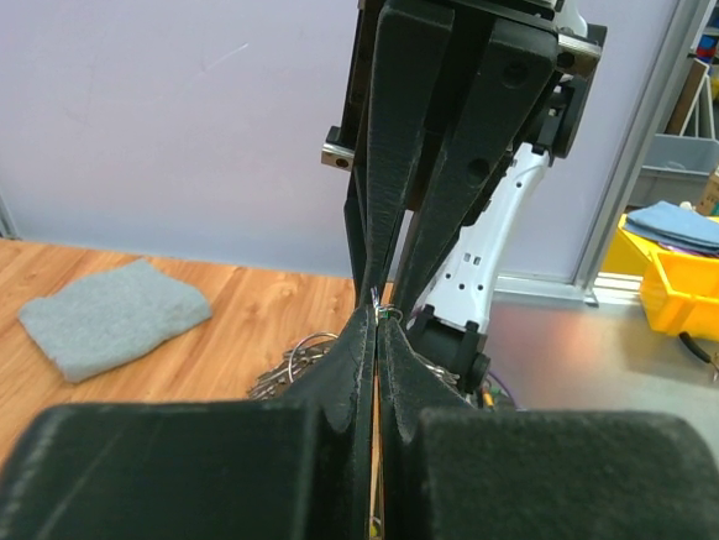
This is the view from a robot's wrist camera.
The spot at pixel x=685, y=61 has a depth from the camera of 23.5 in.
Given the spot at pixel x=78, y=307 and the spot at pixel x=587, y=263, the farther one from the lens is the spot at pixel x=587, y=263.
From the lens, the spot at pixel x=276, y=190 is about 30.8 in away.
